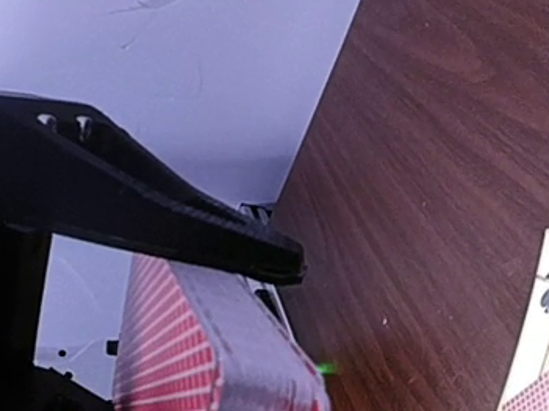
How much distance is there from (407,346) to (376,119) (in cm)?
16.5

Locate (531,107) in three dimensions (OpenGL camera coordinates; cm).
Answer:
(13.5, 5.1, -25.3)

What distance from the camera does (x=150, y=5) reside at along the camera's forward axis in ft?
1.429

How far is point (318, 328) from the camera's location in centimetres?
42.0

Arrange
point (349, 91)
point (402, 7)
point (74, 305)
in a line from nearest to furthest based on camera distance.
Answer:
1. point (402, 7)
2. point (349, 91)
3. point (74, 305)

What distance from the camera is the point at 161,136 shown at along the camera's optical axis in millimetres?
519

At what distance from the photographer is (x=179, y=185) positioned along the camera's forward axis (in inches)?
5.18

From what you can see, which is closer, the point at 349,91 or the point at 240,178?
the point at 349,91

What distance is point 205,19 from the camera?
0.453 m

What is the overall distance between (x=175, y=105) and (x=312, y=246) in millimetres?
190

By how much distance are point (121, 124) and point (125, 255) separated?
16.5 centimetres

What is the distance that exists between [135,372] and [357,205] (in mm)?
294

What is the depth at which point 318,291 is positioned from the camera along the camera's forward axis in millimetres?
431

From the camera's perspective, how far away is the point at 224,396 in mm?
65

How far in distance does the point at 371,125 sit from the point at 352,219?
0.072 meters

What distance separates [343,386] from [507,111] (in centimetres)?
22.5

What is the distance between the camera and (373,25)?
0.400 metres

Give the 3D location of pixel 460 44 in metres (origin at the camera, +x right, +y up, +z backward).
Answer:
(0.116, 0.099, -0.306)

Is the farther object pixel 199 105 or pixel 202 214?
pixel 199 105

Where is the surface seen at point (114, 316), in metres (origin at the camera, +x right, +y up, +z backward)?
(-0.200, -0.141, -0.640)

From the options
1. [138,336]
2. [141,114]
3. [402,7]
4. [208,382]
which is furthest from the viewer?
[141,114]

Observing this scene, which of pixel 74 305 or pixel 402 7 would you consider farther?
pixel 74 305

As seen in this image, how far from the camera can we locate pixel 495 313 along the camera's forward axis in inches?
10.22
